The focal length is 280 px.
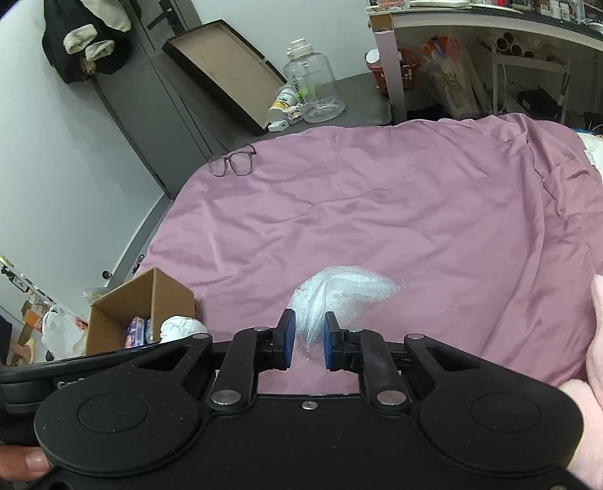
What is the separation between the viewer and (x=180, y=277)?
0.43 meters

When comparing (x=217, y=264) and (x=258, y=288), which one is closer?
(x=258, y=288)

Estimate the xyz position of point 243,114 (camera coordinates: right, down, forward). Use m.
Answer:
(-0.186, -0.376, 0.713)

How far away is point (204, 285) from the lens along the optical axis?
39.9cm

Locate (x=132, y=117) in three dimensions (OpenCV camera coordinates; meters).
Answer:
(-0.947, -0.699, 1.169)

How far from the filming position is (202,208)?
51.5 cm

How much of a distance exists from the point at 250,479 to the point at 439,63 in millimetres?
910

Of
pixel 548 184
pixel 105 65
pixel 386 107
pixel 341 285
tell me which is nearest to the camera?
pixel 341 285

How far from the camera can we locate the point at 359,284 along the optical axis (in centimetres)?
15.6

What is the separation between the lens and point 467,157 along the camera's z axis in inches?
14.51

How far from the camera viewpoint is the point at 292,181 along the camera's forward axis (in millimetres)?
474

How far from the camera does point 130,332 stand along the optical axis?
1.115 ft

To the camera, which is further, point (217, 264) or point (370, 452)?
point (217, 264)

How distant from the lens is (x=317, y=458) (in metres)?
0.04

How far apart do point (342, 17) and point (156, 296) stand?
0.97 m

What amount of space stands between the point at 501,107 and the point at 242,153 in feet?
2.69

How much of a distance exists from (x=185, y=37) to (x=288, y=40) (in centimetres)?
37.5

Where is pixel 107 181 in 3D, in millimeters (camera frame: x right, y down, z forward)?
(-1089, -363, 1206)

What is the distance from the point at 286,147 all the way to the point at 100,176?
4.077 feet

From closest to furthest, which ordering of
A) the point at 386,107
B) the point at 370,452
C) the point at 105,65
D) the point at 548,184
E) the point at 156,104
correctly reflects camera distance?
the point at 370,452, the point at 548,184, the point at 386,107, the point at 105,65, the point at 156,104

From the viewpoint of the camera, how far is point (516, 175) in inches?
12.64

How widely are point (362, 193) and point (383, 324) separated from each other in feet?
0.69

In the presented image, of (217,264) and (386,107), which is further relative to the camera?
(386,107)
